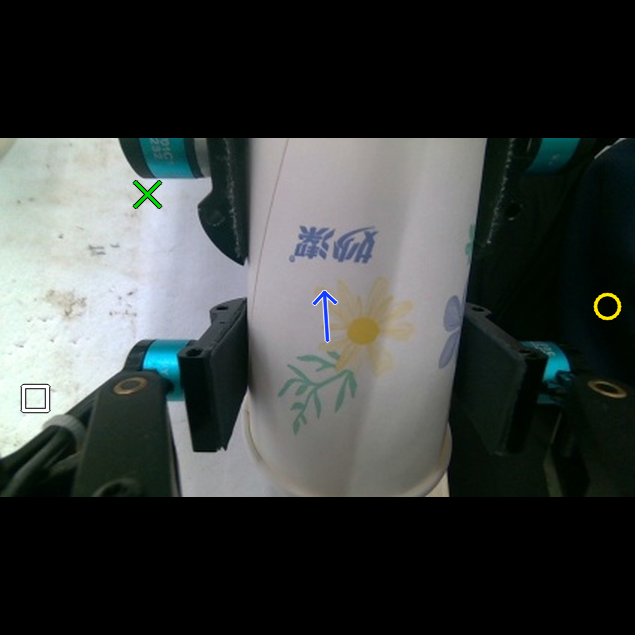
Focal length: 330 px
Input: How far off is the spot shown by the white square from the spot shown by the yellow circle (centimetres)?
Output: 35.3 centimeters
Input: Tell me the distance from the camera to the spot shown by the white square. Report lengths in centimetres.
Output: 15.8 centimeters
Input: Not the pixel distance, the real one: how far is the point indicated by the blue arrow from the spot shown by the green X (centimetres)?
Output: 16.2 centimeters
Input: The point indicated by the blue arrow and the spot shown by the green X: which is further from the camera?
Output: The spot shown by the green X
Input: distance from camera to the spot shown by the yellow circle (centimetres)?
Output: 22.8 centimeters
